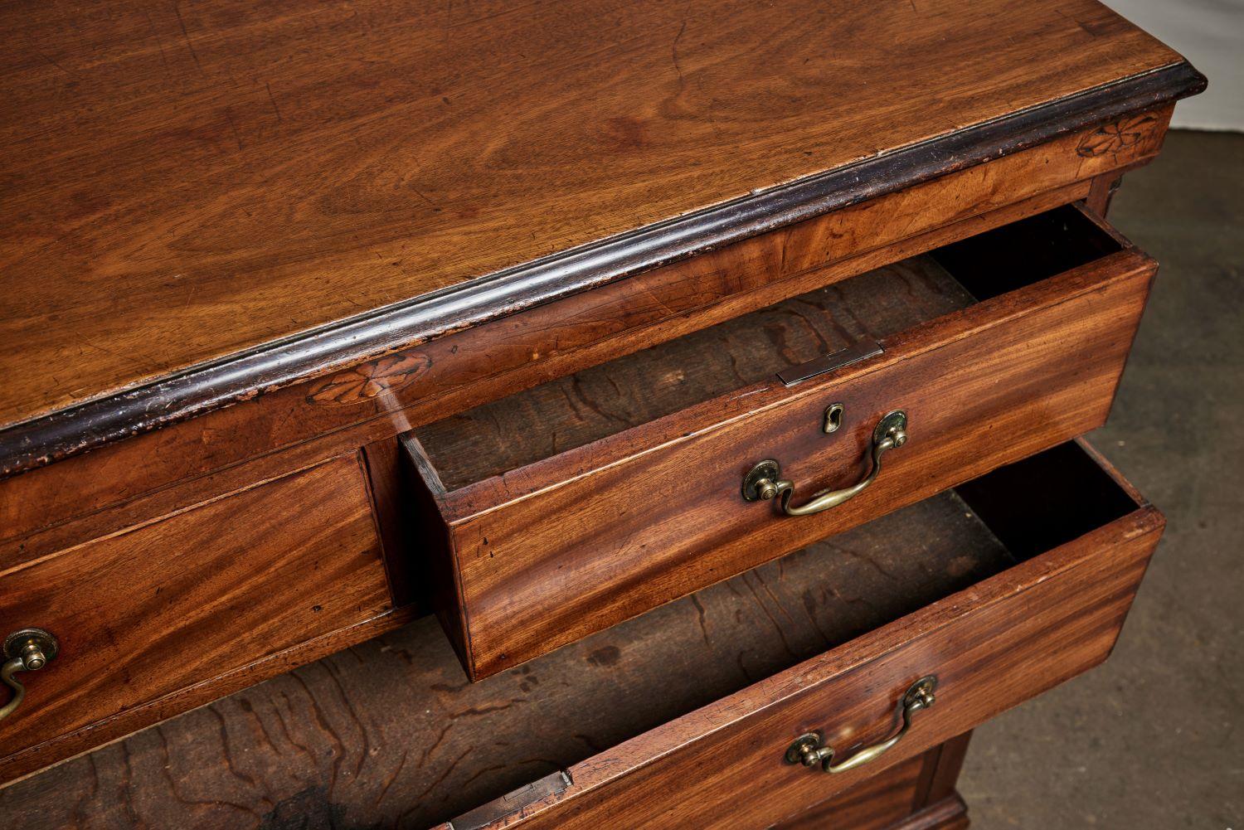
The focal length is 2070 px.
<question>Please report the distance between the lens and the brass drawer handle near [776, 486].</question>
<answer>1193 millimeters</answer>
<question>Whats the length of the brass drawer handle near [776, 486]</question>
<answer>100 millimeters</answer>
